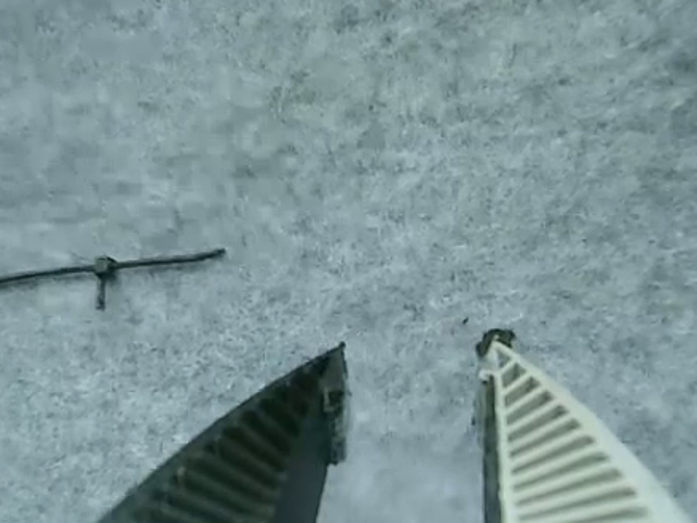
(1) Next: the spot at pixel (434, 294) or the spot at pixel (611, 503), which is closer to the camera?
Solution: the spot at pixel (611, 503)
(2) does the spot at pixel (413, 408) sit further than 10 cm away from the lens
Solution: yes
(3) what's the real distance the spot at pixel (182, 294) to the spot at pixel (611, 503)
Give it in centimeters.
Solution: 13.1 cm
(4) need distance the spot at pixel (434, 294) to the spot at pixel (375, 428)
Give it in centimeters.
Solution: 3.7 cm
(5) Is the spot at pixel (375, 428) more than 8 cm from where the picture was taken?
Solution: yes
(6) Where along the depth axis is the spot at pixel (182, 294), counting from the camera? Give it in centimeters.
Solution: 19.3 cm
(7) Estimate the true distance between the spot at pixel (413, 408) and the spot at pixel (476, 501). Give it in centimeters.
Solution: 2.7 cm
